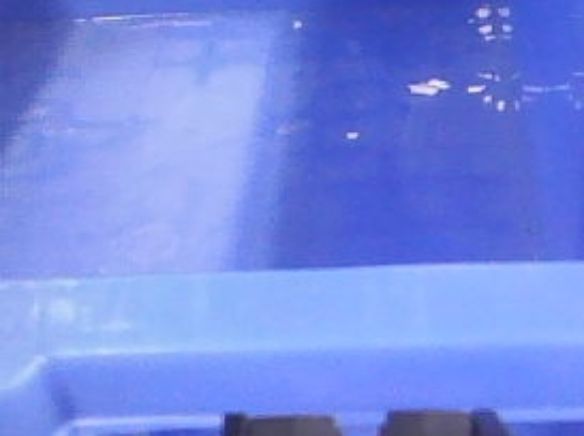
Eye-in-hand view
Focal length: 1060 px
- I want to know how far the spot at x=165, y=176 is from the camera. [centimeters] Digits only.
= 47.5
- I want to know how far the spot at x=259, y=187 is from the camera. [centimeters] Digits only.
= 46.0
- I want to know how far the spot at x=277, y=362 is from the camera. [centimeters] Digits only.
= 14.1
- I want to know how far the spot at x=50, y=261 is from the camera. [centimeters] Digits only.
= 43.3
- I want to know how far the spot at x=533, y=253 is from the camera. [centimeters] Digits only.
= 40.4
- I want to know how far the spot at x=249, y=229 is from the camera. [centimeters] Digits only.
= 43.7
